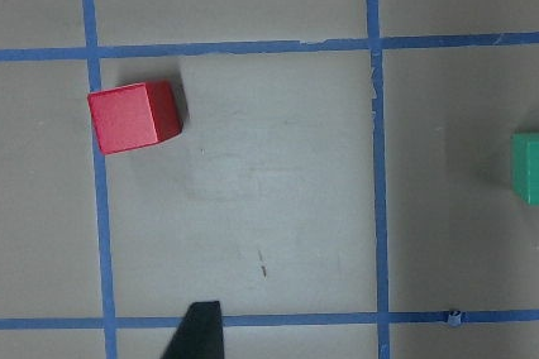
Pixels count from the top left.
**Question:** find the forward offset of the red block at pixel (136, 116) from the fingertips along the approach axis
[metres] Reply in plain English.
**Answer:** Projected onto the approach axis, the distance from the fingertips to the red block at pixel (136, 116) comes to 0.291 metres.

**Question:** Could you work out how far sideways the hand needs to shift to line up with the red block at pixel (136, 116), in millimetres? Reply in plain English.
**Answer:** To line the gripper up with the red block at pixel (136, 116), it needs to move 180 millimetres left.

